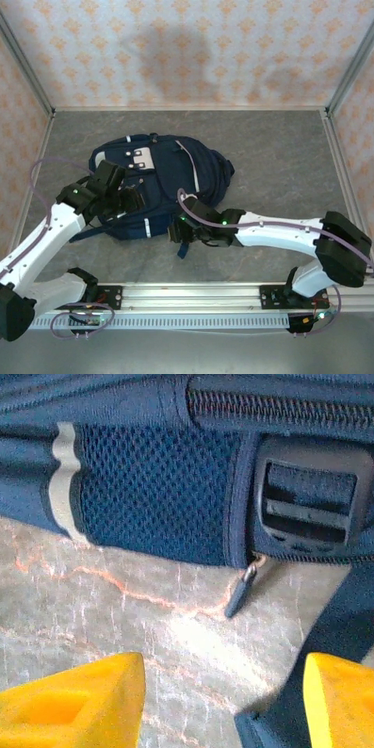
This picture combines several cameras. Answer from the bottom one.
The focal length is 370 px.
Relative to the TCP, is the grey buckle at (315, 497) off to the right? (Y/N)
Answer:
Y.
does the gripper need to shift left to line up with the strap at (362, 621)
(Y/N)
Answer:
N.
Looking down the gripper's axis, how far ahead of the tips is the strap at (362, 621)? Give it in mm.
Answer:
53 mm.
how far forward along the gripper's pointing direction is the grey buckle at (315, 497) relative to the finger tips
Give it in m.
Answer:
0.031 m.
